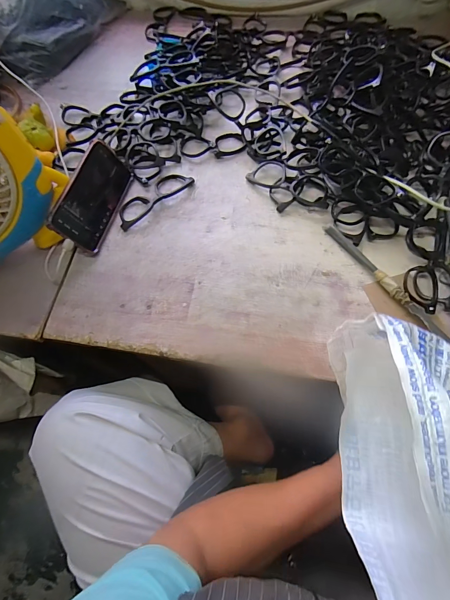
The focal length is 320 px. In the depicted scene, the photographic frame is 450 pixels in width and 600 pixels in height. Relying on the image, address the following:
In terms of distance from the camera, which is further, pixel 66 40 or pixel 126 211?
pixel 66 40

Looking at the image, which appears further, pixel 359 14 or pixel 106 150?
pixel 359 14

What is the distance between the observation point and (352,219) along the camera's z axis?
0.479 m

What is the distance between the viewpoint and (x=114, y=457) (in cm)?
37.9

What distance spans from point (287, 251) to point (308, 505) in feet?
1.047

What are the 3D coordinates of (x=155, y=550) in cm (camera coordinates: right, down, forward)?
(-5.8, 21.0, 26.7)

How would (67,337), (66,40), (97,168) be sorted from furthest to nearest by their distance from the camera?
(66,40) > (97,168) > (67,337)

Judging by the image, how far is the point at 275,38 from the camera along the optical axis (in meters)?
0.668

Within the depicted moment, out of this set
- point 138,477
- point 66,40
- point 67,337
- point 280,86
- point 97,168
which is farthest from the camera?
point 66,40

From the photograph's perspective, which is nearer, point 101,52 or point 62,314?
point 62,314

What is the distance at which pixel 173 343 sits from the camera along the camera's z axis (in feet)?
1.373

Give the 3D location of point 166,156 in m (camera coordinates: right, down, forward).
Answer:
(-0.104, -0.253, 0.561)

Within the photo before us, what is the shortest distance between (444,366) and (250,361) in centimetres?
21.0

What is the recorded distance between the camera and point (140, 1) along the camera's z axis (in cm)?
76.5

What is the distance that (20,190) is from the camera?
0.405m

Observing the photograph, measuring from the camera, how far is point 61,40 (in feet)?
2.145

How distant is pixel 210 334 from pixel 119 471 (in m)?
0.195

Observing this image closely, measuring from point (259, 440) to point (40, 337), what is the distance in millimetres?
426

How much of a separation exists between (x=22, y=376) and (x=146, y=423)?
21.4 cm

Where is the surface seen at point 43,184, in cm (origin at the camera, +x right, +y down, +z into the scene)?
(-24.2, -15.4, 42.4)

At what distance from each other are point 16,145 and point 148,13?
0.652m

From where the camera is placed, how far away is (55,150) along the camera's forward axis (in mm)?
570

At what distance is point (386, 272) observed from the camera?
1.477ft
